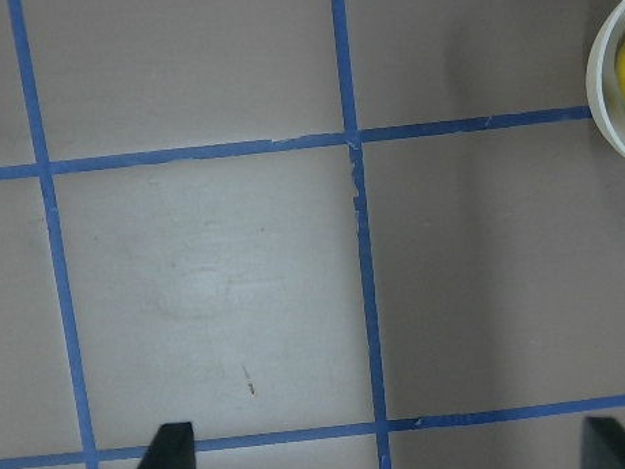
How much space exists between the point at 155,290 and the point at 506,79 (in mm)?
322

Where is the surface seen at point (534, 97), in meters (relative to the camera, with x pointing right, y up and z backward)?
(0.170, 0.105, -0.475)

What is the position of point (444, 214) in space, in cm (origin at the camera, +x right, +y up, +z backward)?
(10.5, 1.6, -50.0)

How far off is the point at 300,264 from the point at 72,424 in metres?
0.238

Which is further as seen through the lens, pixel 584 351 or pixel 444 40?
pixel 584 351

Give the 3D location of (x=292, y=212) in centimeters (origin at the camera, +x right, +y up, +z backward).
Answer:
(-1.5, 1.7, -50.4)

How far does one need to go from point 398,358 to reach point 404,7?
11.00 inches

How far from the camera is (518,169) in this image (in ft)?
1.605

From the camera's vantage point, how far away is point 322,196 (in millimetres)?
500

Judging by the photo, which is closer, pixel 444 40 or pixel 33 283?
pixel 444 40

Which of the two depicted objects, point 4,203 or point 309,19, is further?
point 4,203

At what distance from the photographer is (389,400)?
539 mm

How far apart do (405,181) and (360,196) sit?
3.7 cm

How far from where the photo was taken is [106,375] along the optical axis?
1.775 feet

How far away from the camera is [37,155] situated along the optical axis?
49.8 cm

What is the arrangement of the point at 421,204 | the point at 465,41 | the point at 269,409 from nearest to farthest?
the point at 465,41
the point at 421,204
the point at 269,409

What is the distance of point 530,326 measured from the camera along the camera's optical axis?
520 mm

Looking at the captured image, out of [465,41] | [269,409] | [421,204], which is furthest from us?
[269,409]

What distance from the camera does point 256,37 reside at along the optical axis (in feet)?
1.544

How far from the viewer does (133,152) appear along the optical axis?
496 mm

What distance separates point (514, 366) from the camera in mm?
529

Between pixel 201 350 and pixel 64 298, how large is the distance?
0.118m

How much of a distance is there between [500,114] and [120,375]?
0.373 meters
